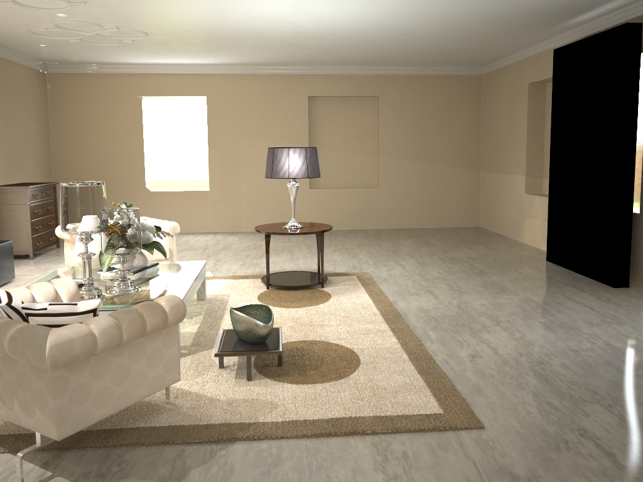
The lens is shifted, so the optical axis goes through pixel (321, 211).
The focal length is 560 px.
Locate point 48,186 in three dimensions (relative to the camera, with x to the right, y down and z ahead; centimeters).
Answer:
(-322, -29, 655)

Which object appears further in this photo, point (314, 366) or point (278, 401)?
point (314, 366)

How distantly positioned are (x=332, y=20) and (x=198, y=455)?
13.5ft

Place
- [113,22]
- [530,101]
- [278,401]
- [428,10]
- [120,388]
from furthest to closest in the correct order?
[530,101] → [113,22] → [428,10] → [278,401] → [120,388]

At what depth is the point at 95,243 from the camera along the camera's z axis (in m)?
4.02

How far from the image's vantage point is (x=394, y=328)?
3.60m

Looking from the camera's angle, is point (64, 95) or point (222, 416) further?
point (64, 95)

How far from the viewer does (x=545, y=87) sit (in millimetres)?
6725

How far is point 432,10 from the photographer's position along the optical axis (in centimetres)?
484

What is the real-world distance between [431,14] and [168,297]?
375 centimetres

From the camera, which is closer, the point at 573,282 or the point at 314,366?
the point at 314,366

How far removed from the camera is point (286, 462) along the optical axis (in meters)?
2.08

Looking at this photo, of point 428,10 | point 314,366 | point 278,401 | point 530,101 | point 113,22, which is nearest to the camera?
point 278,401

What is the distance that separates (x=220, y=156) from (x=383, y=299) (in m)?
4.39

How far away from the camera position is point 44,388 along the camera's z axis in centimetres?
193

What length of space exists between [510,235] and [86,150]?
19.4 ft

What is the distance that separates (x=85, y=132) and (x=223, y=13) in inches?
151

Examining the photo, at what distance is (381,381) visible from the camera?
9.11 feet

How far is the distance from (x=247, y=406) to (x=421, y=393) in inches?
32.2

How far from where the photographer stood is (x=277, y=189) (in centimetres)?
809

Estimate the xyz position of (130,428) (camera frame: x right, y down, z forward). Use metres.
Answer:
(-0.80, 0.91, 2.32)

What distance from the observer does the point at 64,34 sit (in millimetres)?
5734

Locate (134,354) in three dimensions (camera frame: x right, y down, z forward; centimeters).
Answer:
(-74, 57, 220)
